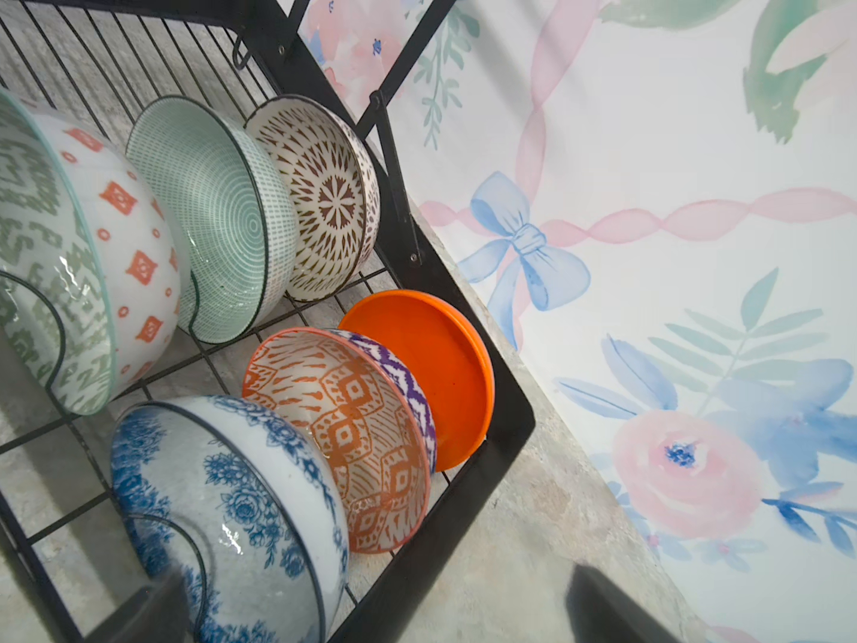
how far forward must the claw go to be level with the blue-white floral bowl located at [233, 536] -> Roughly 3.3 inches.
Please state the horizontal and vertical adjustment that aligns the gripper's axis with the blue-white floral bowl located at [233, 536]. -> Left by 2.8 inches, down by 3.1 inches.
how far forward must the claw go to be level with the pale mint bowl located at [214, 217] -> Roughly 7.9 inches.
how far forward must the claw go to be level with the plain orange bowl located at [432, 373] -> Roughly 6.9 inches.
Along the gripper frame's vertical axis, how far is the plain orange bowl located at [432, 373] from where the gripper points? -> Down by 1.7 inches.
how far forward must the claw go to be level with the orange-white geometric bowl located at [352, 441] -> Roughly 5.6 inches.
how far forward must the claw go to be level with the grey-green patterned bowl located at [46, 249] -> Roughly 5.6 inches.
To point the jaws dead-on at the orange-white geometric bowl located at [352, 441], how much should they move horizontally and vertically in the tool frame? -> Left by 0.6 inches, down by 2.8 inches.
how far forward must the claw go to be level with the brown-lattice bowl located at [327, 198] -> Roughly 8.2 inches.
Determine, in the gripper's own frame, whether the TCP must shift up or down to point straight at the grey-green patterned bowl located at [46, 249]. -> Up.
